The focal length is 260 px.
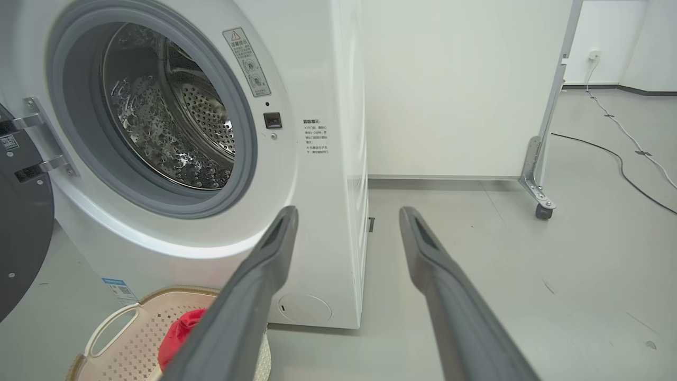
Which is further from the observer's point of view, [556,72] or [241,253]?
[556,72]

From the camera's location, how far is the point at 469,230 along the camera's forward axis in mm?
799

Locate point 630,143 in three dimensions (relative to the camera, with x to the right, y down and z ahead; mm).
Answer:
(1469, -326, 1236)

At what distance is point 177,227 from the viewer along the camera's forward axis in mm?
451

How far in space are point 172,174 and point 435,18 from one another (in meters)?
0.74

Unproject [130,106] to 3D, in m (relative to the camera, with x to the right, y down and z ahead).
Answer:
(-0.400, -0.198, 0.497)

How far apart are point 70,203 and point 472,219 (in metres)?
0.99

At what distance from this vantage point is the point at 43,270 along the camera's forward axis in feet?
2.59

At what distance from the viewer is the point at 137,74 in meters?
0.52

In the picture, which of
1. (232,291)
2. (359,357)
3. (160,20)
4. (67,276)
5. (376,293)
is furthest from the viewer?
(67,276)

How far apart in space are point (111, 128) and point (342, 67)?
1.353 feet

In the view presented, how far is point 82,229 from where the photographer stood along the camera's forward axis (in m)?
0.47

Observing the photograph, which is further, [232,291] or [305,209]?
[305,209]

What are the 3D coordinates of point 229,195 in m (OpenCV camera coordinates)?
(-0.164, -0.020, 0.397)

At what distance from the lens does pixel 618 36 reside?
6.512 ft

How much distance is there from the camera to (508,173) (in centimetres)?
90.0

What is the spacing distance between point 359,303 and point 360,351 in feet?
0.32

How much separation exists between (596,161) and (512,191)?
0.53m

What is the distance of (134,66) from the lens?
498 mm

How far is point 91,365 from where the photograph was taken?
1.264 feet

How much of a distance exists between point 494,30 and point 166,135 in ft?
2.82

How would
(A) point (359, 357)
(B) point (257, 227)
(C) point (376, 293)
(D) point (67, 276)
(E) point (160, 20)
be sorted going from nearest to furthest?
(E) point (160, 20)
(B) point (257, 227)
(A) point (359, 357)
(C) point (376, 293)
(D) point (67, 276)

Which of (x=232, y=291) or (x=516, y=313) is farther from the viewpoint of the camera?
(x=516, y=313)
